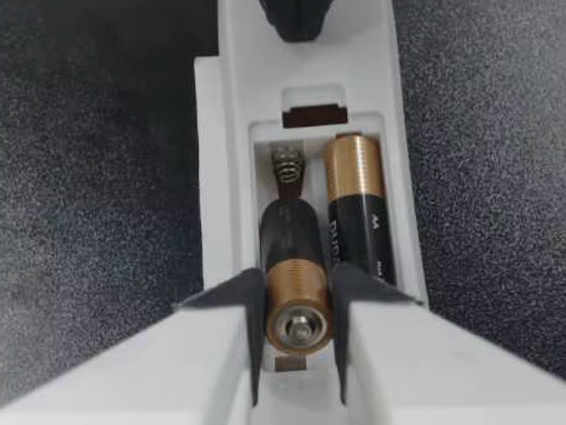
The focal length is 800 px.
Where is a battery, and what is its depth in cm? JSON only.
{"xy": [355, 185], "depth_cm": 18.8}
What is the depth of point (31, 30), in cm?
23.5
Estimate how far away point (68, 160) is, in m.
0.220
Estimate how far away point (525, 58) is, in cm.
22.5
